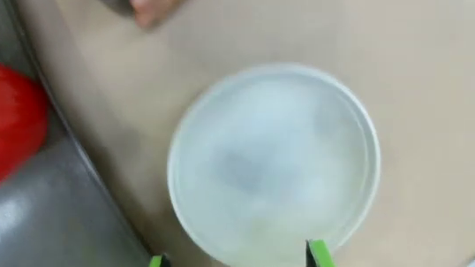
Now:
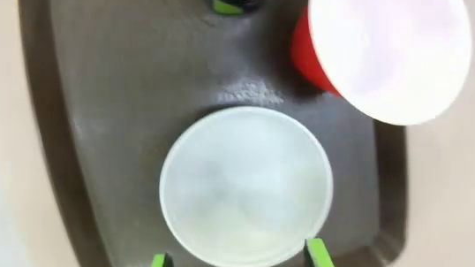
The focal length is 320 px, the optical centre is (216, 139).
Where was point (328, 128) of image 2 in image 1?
[43, 189]
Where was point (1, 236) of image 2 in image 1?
out of view
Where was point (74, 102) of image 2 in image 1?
out of view
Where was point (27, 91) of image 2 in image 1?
out of view
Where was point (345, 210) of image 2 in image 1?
out of view
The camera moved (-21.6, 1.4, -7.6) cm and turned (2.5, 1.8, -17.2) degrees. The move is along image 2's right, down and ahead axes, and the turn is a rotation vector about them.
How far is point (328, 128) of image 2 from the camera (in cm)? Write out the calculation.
Match in image 1: (43, 189)
Lens distortion: too large to triangulate
Estimated depth ≈ 25.6 cm
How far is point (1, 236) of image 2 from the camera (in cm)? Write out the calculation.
Match in image 1: out of view, so can't triangulate
Estimated depth ≈ 25.5 cm
